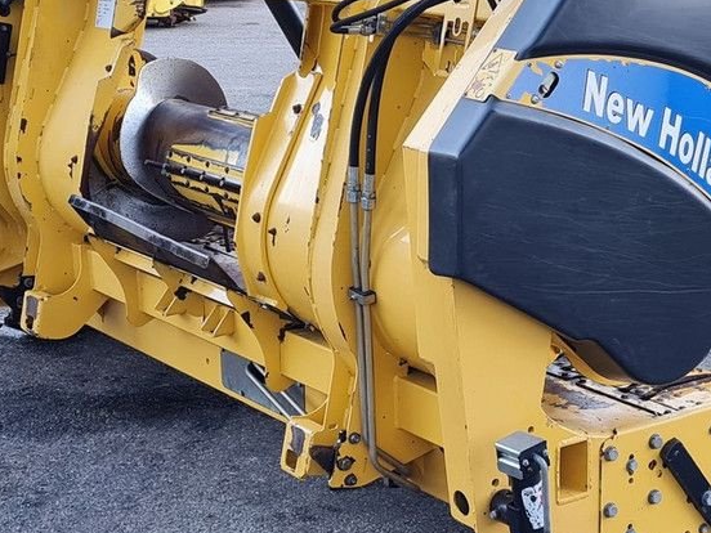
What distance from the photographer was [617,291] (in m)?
2.84

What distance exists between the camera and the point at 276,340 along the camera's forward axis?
147 inches

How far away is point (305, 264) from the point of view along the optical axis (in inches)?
132

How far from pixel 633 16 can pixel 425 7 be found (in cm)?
39

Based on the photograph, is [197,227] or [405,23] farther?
[197,227]

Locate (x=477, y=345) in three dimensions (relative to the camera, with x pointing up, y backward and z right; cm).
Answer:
(-15, -277, 23)

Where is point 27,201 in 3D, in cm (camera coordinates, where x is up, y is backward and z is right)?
(19, -451, -97)

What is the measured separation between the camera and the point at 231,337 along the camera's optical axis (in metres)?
3.97

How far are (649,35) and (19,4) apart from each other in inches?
93.8

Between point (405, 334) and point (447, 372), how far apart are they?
357 millimetres

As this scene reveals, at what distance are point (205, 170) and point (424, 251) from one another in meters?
1.55

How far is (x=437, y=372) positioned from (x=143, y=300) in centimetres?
172

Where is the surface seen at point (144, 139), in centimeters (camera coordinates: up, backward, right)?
(37, -439, -61)

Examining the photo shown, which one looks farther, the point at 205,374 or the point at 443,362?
the point at 205,374

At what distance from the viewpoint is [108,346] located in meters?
5.28

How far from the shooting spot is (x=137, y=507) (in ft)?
13.0

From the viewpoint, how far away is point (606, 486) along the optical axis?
3.01 m

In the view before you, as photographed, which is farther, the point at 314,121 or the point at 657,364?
the point at 314,121

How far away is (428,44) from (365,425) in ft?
2.75

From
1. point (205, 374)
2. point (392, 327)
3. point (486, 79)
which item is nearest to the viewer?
point (486, 79)

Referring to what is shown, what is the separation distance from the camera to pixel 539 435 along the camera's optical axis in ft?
9.51

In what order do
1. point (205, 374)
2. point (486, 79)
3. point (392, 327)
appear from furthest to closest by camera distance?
point (205, 374) > point (392, 327) > point (486, 79)

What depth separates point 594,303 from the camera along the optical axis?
111 inches
